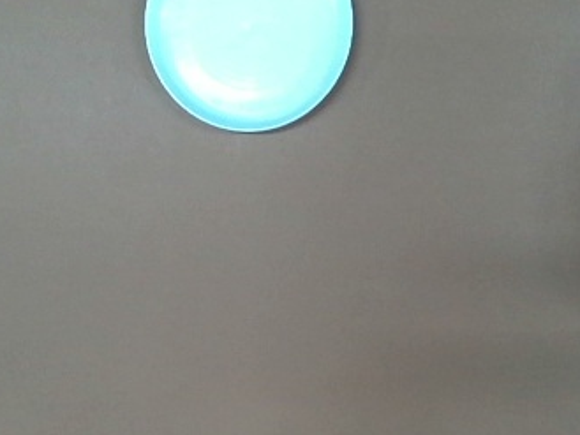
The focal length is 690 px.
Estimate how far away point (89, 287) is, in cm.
67.1
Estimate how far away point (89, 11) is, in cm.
62.6
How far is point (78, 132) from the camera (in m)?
0.646
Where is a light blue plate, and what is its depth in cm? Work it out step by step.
Position in the image: (249, 13)
Opposite edges: (145, 22), (351, 22)
Apparent span = 351 - 145 = 206 px
True span ~ 18.4 cm
Depth = focal length * true span / apparent span = 690 * 18.4 / 206 = 61.6 cm
